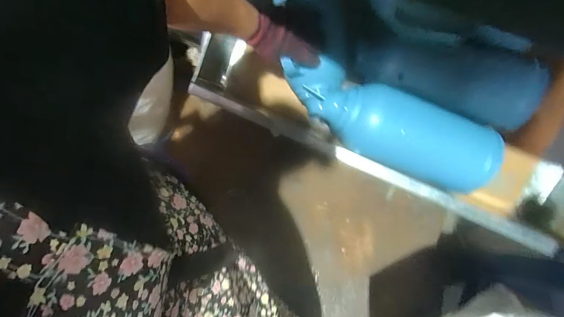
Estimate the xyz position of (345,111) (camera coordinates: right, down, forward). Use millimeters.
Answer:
(128, -94, 540)

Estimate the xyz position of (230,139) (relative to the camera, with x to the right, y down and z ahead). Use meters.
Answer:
(-0.188, -0.067, 0.995)

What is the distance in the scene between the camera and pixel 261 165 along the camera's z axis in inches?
39.95

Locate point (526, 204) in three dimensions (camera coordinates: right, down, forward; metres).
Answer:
(0.619, 0.117, 0.671)

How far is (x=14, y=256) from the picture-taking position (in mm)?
131

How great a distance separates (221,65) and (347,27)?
34.8 cm

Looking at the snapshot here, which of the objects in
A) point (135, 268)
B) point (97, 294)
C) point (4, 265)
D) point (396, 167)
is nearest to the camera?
point (4, 265)

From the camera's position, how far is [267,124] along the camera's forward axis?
615 mm

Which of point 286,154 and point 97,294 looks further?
point 286,154

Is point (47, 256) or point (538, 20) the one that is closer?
point (47, 256)

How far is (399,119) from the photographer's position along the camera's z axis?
0.521m

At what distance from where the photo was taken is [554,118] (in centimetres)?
62.8

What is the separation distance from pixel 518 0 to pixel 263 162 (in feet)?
2.764

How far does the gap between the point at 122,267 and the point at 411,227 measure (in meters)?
0.727

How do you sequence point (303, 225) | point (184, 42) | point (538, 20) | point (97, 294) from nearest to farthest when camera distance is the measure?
point (97, 294) → point (538, 20) → point (303, 225) → point (184, 42)

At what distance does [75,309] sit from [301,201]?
2.337ft

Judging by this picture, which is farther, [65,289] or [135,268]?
[135,268]

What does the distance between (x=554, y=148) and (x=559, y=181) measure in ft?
0.263

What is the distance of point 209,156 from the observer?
991 mm

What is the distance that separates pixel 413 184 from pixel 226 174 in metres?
0.656

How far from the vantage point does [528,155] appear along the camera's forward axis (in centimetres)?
64.1

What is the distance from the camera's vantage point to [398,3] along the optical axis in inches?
20.29

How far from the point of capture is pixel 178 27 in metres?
0.378
